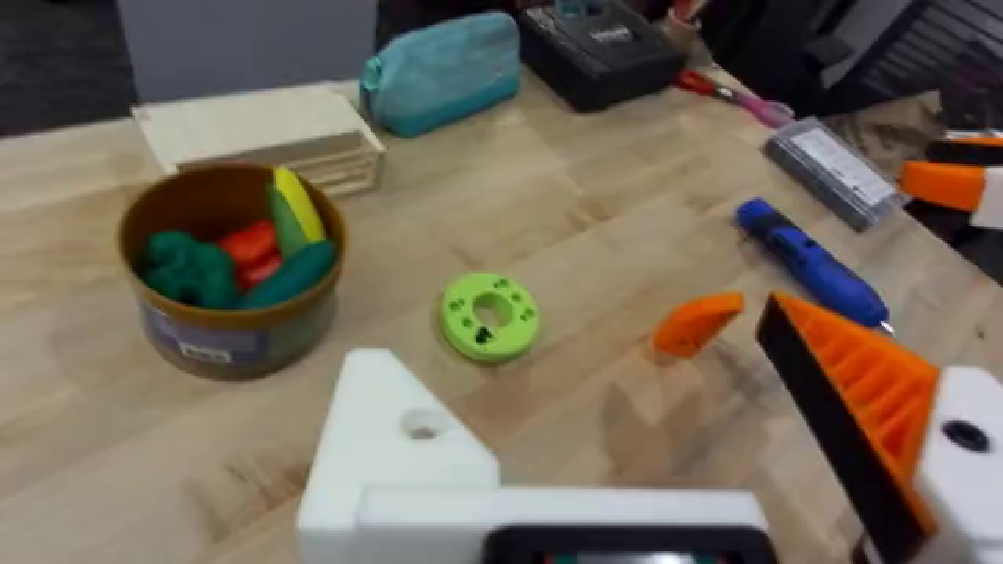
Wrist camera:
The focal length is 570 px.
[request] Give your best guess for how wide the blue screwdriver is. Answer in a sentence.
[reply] The span of the blue screwdriver from edge to edge is 4.7 cm.
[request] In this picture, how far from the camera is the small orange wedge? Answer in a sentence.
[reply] The range from the camera to the small orange wedge is 51.4 cm.
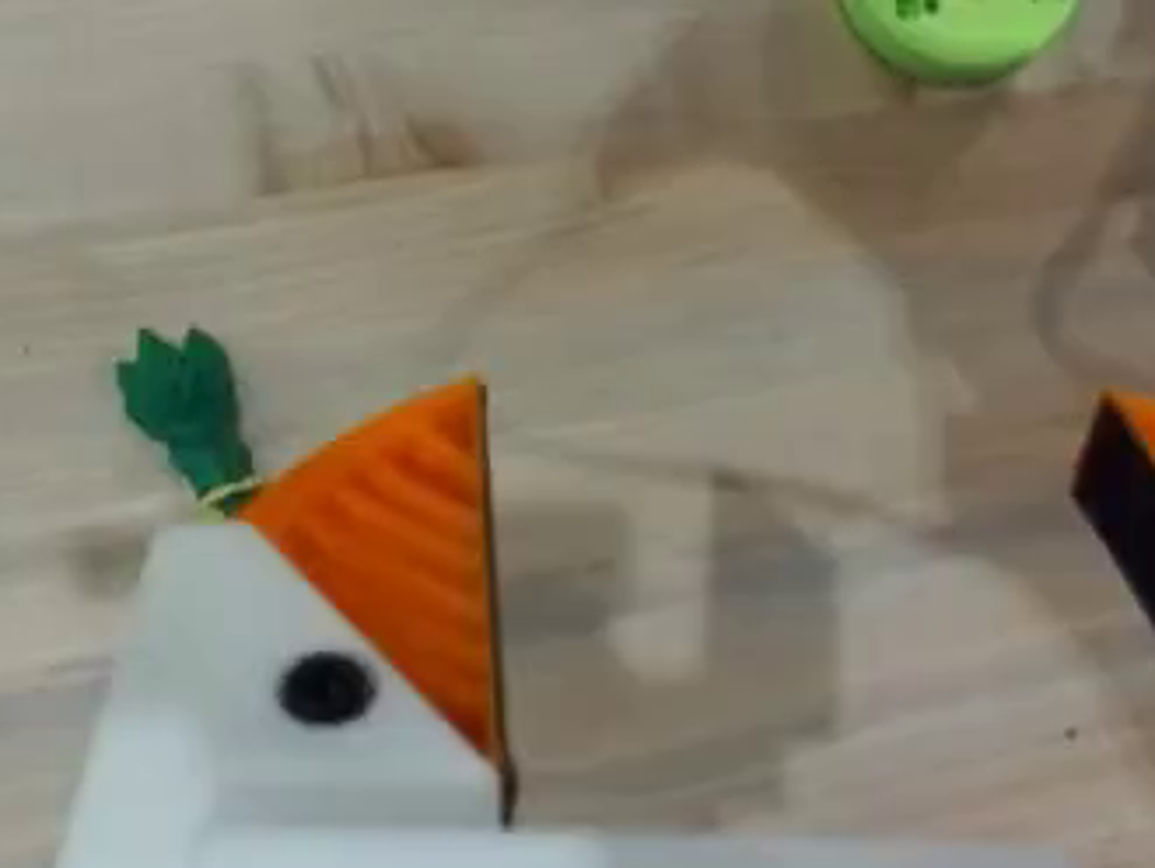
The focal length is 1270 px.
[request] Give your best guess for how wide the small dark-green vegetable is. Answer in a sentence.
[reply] The span of the small dark-green vegetable from edge to edge is 3.1 cm.
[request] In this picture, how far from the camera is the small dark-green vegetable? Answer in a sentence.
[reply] The range from the camera to the small dark-green vegetable is 38.9 cm.
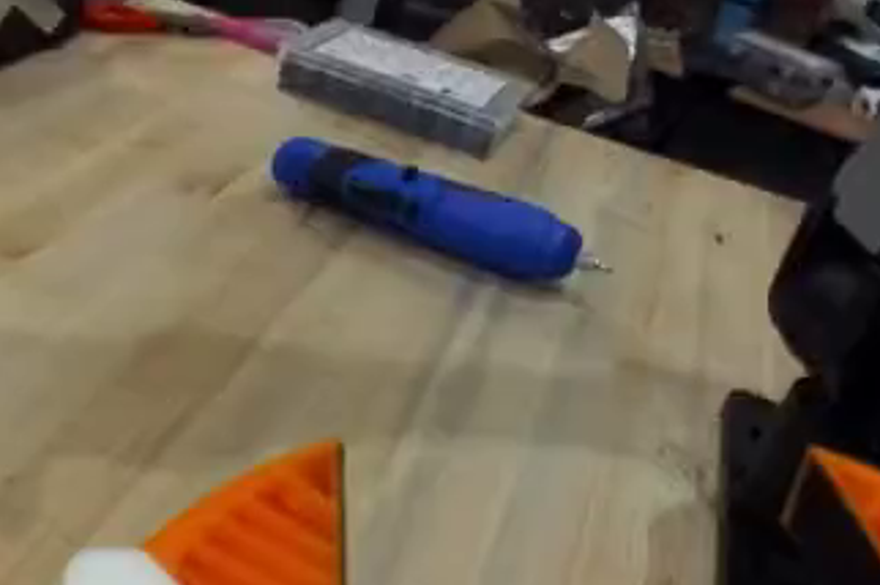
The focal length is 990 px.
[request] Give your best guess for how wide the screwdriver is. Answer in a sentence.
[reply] The span of the screwdriver from edge to edge is 4.4 cm.
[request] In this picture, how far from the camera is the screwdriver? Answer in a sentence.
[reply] The range from the camera to the screwdriver is 62.3 cm.
